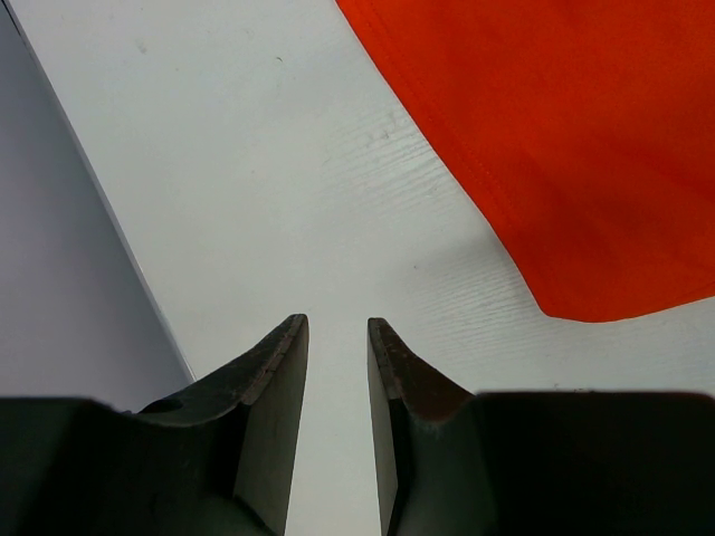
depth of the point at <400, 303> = 0.282 meters
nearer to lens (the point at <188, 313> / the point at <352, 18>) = The point at <352, 18>
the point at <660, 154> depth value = 0.201 meters
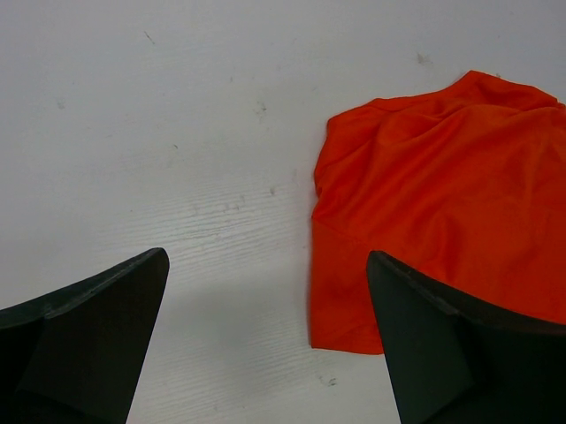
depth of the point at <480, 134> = 0.334 meters
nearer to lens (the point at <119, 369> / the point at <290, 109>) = The point at <119, 369>
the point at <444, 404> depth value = 0.082 meters
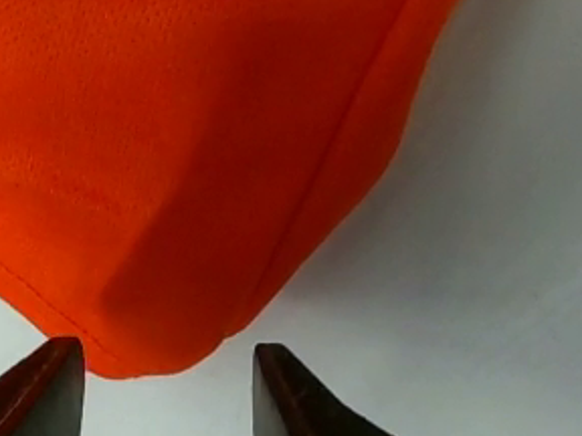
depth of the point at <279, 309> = 0.164 meters
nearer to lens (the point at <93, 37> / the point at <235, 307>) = The point at <93, 37>
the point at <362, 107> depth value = 0.129 meters
